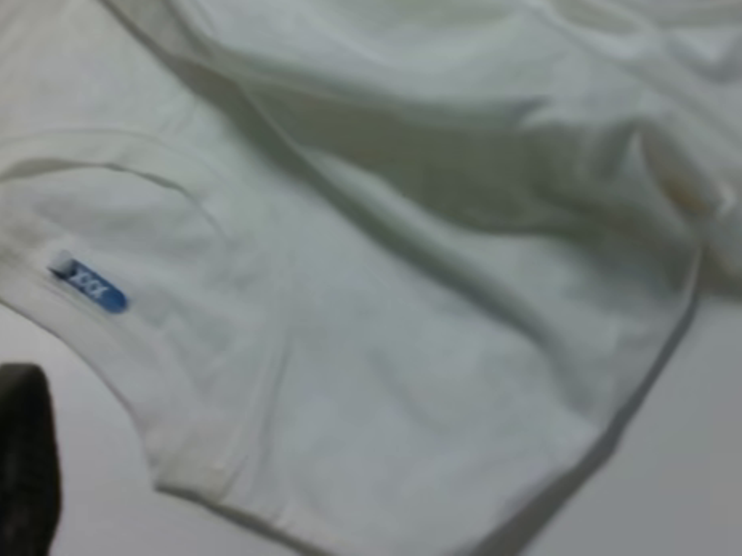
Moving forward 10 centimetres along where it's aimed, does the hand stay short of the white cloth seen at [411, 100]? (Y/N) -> Y
